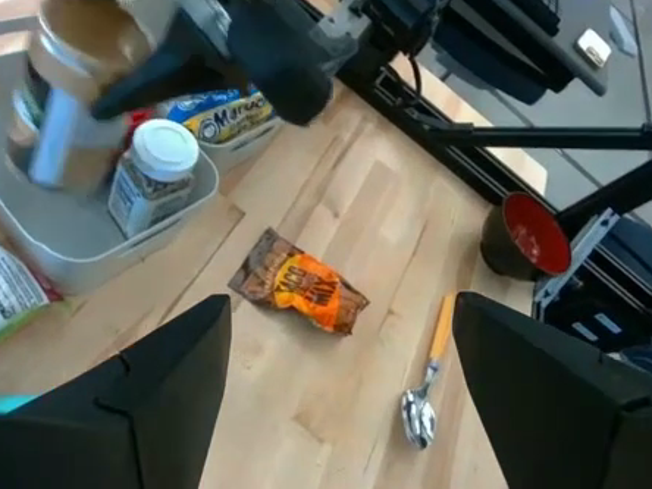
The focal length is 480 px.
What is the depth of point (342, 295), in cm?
43.1
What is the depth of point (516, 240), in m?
0.552
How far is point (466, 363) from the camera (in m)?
0.100
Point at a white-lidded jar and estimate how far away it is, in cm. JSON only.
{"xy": [153, 182], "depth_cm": 32.9}
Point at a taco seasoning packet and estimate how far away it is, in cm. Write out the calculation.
Pixel: (284, 281)
Endpoints: (247, 256), (353, 325)
Apparent size = √((353 - 247)² + (325 - 256)²) = 126 px
Actual size ≈ 11.5 cm
Distance = focal length · actual size / apparent size = 480 · 11.5 / 126 = 43.8 cm
